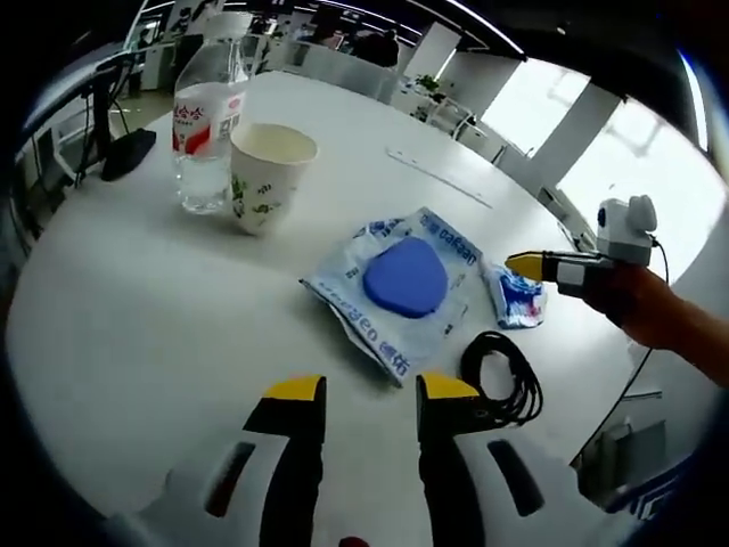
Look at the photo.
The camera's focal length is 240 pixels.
If you stretched a string from the small blue packet at x=514, y=298 straight to the paper cup at x=269, y=173, how long would it be? (in metres) Answer: ~0.315 m
need distance pixel x=202, y=153 to pixel x=299, y=235
(in metres) Answer: Around 0.115 m, point to point.
So how far away from us is the small blue packet at x=514, y=298 in this picture? (in metres) Answer: Looks like 0.285 m.
